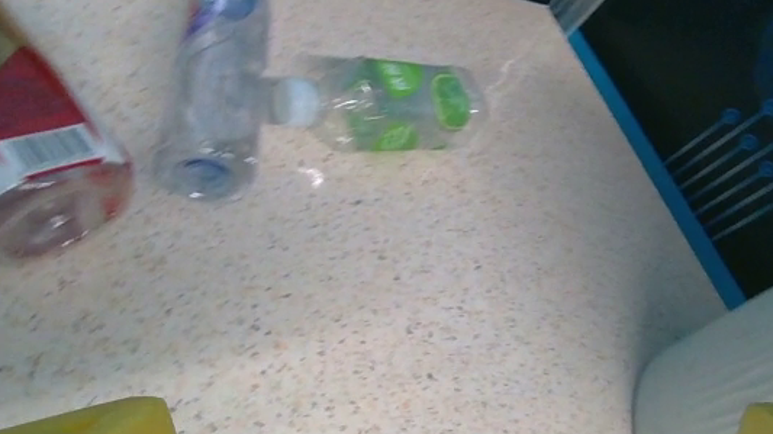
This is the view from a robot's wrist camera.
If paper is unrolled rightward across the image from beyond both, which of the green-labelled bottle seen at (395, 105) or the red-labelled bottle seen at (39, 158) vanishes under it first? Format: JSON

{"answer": "the red-labelled bottle"}

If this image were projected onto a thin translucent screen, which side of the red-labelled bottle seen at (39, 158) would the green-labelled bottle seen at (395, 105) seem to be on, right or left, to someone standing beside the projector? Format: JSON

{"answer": "right"}

